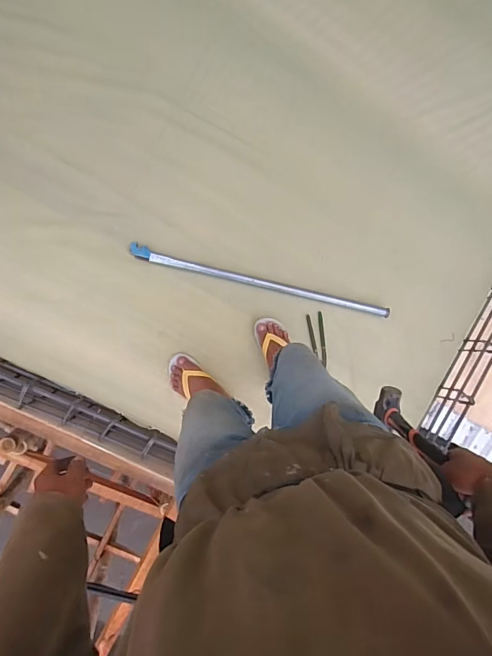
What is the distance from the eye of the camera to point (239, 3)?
1268 mm

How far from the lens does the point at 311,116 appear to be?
1425 millimetres

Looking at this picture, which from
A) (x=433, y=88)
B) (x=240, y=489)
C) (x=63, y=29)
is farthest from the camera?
(x=433, y=88)

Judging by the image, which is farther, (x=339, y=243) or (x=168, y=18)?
(x=339, y=243)

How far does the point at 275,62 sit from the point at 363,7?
0.31m

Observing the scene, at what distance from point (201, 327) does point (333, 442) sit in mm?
888

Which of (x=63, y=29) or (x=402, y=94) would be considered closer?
(x=63, y=29)

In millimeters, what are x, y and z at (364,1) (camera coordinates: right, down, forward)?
(371, -1025, 1263)

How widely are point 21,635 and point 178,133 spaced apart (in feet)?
4.54

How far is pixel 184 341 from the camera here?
1.33m

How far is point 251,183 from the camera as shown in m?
1.49

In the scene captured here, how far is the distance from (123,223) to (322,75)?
2.760ft

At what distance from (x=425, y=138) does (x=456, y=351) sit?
796mm

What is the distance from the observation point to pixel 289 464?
1.508 ft

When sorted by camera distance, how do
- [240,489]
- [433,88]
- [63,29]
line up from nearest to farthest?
[240,489] → [63,29] → [433,88]

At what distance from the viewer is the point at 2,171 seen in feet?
4.07

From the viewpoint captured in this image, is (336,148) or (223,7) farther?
(336,148)

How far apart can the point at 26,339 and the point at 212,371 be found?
0.63 metres

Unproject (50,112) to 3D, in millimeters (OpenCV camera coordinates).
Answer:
(-603, -666, 1243)

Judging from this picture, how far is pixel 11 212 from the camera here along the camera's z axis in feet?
4.16

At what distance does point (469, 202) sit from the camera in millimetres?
1480

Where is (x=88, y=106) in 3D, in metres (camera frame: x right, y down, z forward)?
(-0.498, -0.698, 1.270)

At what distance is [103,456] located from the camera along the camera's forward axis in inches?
48.02
